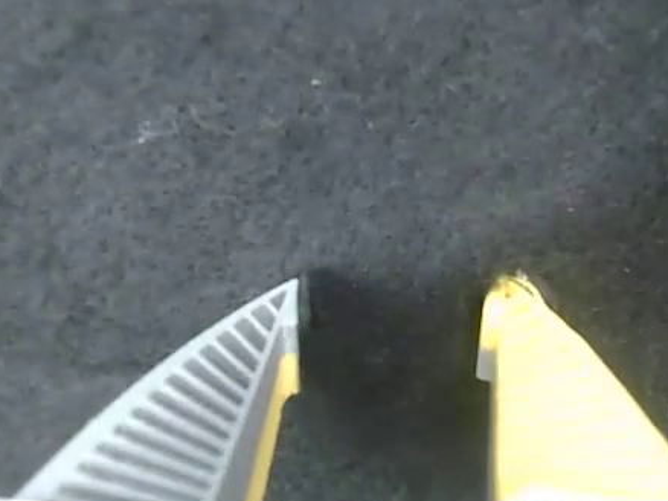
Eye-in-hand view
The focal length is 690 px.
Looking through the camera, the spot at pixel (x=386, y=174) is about 0.118 m away.
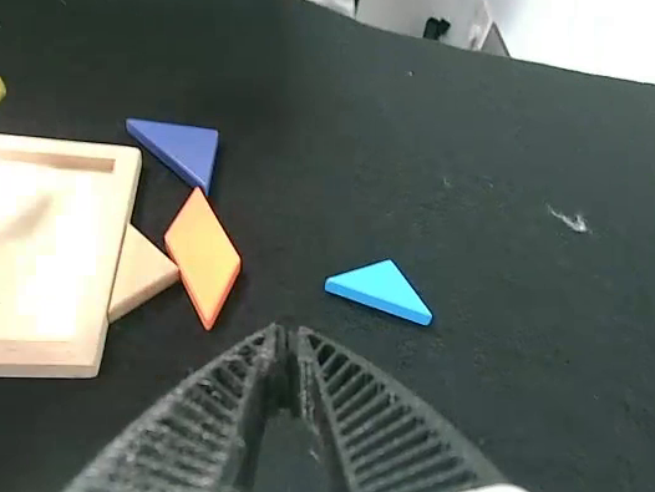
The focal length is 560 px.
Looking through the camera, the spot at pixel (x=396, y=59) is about 0.415 m away.
